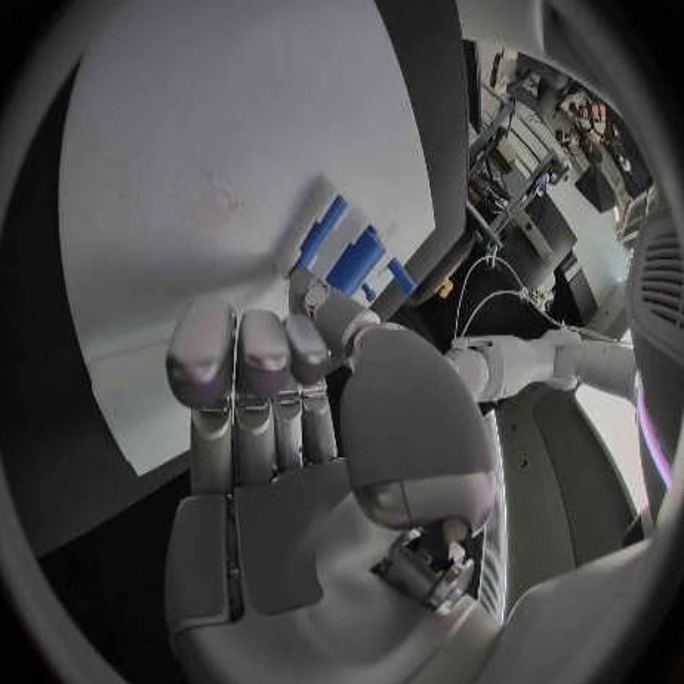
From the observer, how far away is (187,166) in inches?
1.99

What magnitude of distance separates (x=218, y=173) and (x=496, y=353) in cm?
48.2

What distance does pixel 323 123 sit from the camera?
0.08 metres

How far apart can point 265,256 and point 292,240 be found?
0.068ft

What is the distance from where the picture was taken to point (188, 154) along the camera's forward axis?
4.8 cm

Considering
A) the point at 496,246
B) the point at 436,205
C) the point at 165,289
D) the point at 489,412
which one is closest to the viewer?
the point at 165,289

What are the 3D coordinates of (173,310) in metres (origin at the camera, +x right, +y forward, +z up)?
(-0.098, 0.089, 0.015)

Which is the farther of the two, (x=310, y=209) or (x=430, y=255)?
(x=430, y=255)

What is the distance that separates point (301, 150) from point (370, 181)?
69mm

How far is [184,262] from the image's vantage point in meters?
0.08

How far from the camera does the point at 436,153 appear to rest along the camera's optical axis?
154 millimetres

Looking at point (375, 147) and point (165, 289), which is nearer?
point (165, 289)

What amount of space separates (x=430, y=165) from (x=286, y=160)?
16.3cm

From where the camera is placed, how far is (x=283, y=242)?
121 mm

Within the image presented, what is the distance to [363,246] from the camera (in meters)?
0.14

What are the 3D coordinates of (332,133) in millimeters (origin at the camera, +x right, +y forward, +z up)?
(-4, 84, 90)

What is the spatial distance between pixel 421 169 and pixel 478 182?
4.295ft

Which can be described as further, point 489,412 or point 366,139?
point 489,412

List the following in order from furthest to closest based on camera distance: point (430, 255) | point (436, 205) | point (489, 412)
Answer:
1. point (489, 412)
2. point (430, 255)
3. point (436, 205)

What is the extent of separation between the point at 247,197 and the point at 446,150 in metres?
0.21

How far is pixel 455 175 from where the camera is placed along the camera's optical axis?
0.22m

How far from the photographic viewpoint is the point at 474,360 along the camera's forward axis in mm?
340

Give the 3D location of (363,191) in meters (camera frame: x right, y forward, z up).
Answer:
(0.017, 0.137, 0.094)
